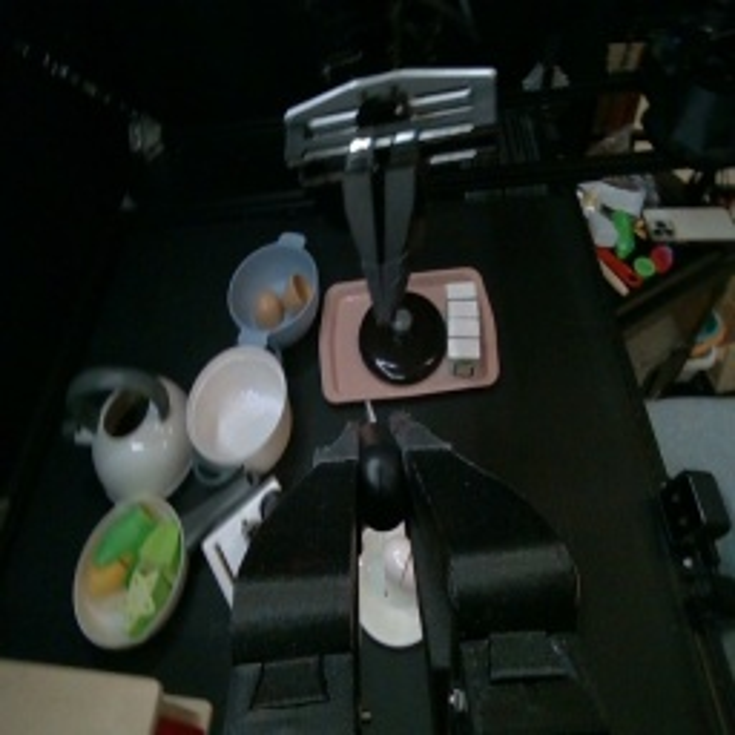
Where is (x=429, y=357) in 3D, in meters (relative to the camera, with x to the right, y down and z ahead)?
(0.071, -0.012, 0.536)

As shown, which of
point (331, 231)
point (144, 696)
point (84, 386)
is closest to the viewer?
point (144, 696)

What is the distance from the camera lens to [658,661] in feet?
1.282

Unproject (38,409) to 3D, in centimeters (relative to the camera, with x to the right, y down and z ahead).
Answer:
(-41.4, 3.6, 55.8)

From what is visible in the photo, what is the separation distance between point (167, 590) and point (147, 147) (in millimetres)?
608

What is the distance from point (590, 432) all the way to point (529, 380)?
77 millimetres

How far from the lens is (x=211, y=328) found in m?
0.614

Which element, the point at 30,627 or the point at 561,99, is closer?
the point at 30,627

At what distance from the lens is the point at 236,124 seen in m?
0.782

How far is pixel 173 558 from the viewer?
439 mm

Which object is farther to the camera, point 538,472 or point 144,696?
point 538,472

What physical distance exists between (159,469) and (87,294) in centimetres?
28.5

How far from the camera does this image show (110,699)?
0.318 m

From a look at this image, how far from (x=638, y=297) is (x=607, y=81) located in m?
0.267

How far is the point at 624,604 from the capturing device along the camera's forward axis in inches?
16.28

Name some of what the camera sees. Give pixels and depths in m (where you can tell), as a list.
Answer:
- blue bowl (274, 282): 0.610 m
- kettle (127, 437)
- white bowl (236, 412): 0.542 m
- green bowl (127, 564): 0.441 m
- pink tray (417, 288): 0.599 m

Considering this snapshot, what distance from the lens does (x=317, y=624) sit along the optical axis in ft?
0.231

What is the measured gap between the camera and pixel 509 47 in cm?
70.7
